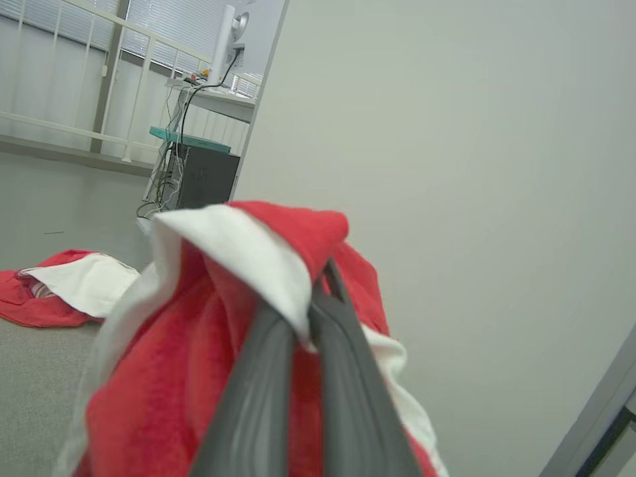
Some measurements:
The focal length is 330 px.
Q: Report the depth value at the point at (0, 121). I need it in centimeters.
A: 188.3
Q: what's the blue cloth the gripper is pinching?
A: it's red and white, not blue
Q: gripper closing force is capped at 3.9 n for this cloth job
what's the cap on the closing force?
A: the closing force is capped at 3.9 n.
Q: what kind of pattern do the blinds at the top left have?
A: thin horizontal slats
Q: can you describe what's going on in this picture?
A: a gripper is holding up a bunched piece of red and white fabric in front of a plain pale panel. another piece of similar cloth lies on the grey floor to the left. behind it there's a dark box with cables, a white railing and some window blinds.
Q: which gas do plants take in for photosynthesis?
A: carbon dioxide
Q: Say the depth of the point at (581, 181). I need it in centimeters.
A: 45.4
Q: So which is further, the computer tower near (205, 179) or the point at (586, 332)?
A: computer tower near (205, 179)
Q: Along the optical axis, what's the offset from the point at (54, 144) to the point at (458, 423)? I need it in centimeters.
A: -152.4
